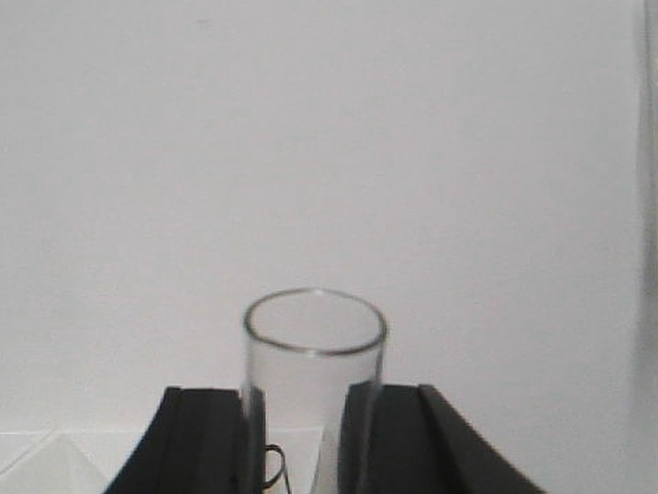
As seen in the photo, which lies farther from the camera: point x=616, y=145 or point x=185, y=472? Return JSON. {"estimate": "point x=616, y=145"}
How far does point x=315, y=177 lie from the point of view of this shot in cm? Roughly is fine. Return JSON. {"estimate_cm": 67}
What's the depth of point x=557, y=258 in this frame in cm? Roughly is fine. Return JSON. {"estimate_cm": 65}
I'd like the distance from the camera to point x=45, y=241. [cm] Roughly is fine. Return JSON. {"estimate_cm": 72}
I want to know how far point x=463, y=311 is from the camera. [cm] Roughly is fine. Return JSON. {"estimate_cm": 67}
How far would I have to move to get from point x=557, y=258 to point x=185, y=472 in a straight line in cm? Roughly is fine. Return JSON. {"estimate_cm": 61}
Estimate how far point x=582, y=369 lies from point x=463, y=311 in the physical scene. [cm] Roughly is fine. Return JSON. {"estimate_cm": 12}
